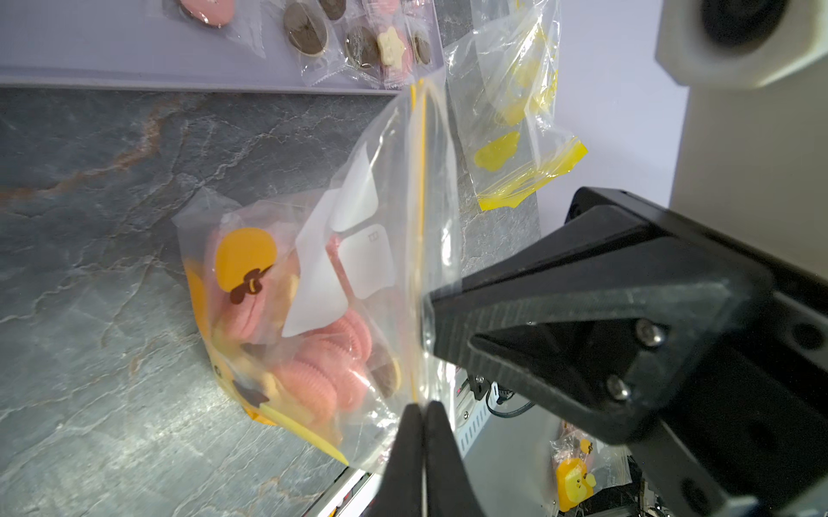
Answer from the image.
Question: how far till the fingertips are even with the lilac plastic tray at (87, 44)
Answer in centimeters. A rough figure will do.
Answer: About 11 cm along the axis.

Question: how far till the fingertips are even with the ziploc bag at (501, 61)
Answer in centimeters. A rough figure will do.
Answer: About 34 cm along the axis.

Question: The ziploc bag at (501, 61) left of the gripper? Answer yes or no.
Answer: No.

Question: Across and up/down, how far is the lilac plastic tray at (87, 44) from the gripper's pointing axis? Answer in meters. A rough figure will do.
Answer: The gripper should go 0.16 m to the left and 0.11 m up.

